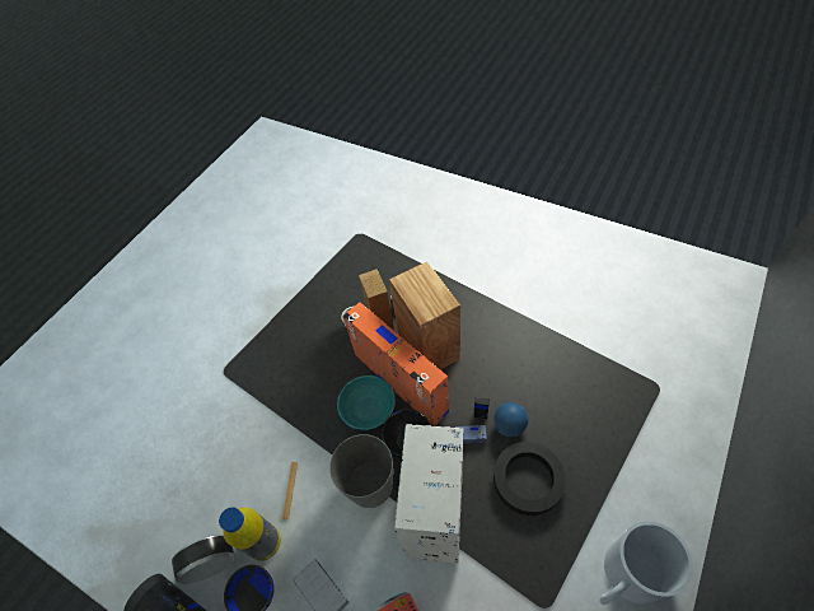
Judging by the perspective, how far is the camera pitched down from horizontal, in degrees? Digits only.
55

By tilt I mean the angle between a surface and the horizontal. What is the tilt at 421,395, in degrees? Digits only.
90

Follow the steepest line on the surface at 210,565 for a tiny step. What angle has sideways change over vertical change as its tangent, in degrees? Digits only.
1

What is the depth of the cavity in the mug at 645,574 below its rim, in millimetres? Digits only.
99

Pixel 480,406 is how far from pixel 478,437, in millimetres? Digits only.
52

